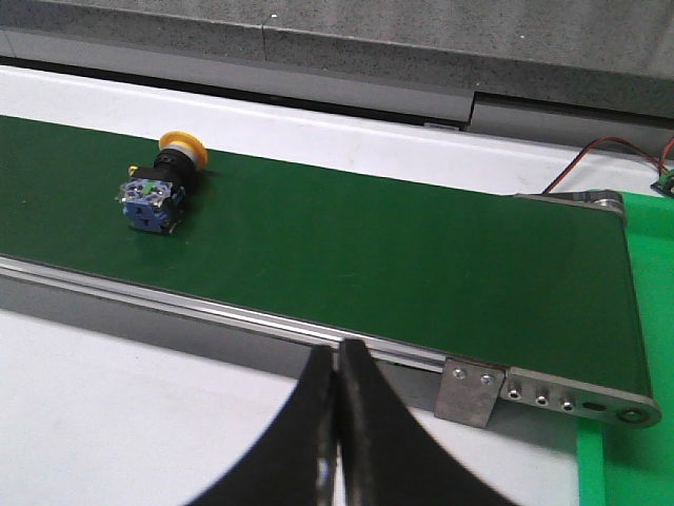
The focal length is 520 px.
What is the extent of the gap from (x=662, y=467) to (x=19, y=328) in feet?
1.469

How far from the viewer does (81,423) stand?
1.119 ft

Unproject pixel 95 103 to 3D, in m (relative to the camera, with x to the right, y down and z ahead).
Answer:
(-0.280, -0.160, 0.613)

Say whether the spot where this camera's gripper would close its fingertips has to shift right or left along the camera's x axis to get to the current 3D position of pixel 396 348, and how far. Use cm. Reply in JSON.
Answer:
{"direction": "right", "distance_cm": 3.4}

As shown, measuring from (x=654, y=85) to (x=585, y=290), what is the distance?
0.260m

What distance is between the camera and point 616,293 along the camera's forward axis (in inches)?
12.85

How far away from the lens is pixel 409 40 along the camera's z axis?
51.6cm

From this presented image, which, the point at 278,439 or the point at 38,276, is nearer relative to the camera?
the point at 278,439

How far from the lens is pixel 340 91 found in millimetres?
582

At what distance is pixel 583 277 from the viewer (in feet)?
1.101

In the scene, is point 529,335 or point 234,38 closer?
point 529,335

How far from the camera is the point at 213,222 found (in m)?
0.372

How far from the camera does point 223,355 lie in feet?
1.202

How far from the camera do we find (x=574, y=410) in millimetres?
288

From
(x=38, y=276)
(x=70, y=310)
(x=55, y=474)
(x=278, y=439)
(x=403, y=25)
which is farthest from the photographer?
(x=403, y=25)

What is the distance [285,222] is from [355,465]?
29.9 cm

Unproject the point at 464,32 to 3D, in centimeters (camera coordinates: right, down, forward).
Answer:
(13.3, -21.1, 52.9)

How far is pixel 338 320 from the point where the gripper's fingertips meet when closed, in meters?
0.198

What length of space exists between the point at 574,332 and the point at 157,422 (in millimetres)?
267

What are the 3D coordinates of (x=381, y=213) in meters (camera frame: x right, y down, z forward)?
(0.035, -0.020, 0.378)

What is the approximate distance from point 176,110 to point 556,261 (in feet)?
1.476

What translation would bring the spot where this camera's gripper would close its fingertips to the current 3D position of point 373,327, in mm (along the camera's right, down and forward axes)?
(21, 20, 194)

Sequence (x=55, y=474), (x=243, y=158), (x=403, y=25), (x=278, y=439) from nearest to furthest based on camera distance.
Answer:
(x=278, y=439), (x=55, y=474), (x=243, y=158), (x=403, y=25)

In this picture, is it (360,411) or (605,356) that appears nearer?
(360,411)

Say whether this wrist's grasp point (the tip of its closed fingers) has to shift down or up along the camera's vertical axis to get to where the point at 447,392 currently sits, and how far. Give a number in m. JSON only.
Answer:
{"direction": "down", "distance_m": 0.060}

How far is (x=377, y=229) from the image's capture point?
1.204ft

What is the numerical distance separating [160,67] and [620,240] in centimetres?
51.8
